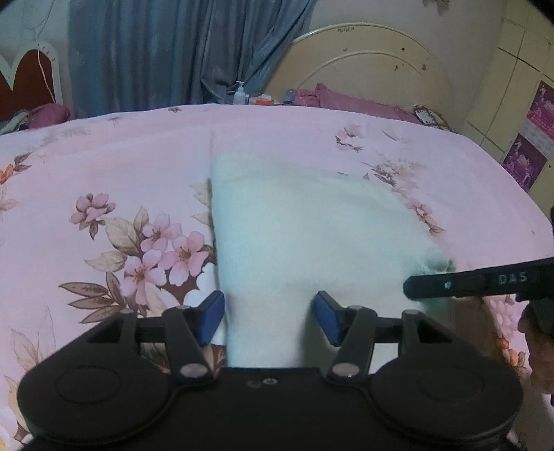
The camera sees point 468,131 at a depth of 182.2 cm.
Looking through the camera, point 268,341 is about 14.4 cm away.
Measured point to point, point 348,256 and point 480,281 are 11.7 cm apart.
When point 348,256 and point 357,49 are compared by camera distance, the farther is point 357,49.
Taking depth into account, point 239,219 and point 178,33 are 131.0 cm apart.
From the lens, point 239,219 is about 19.7 cm away.
